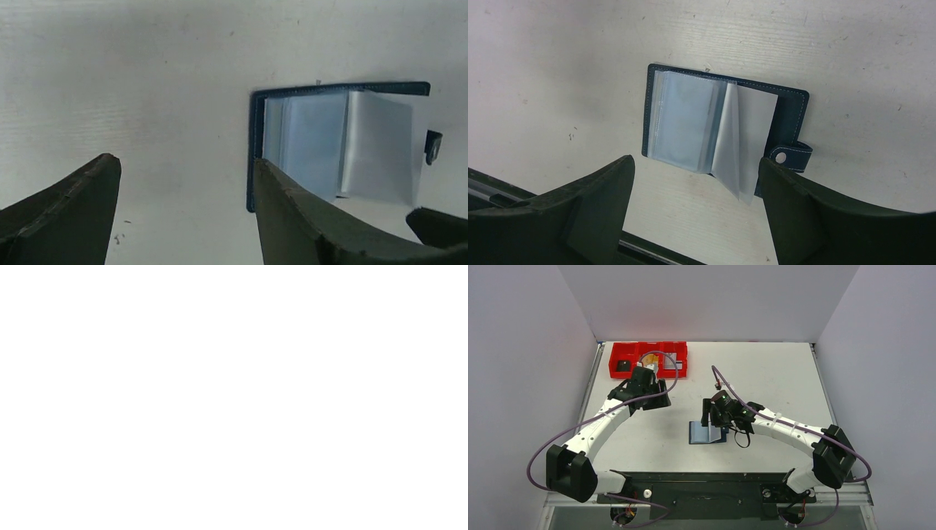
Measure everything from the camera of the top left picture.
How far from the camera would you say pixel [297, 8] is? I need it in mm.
It's roughly 299 millimetres from the lens.
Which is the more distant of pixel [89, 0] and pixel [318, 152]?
pixel [318, 152]
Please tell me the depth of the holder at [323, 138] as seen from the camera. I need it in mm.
The holder at [323, 138] sits about 324 millimetres away.
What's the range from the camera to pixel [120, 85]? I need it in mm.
Roughly 265 millimetres from the viewpoint.
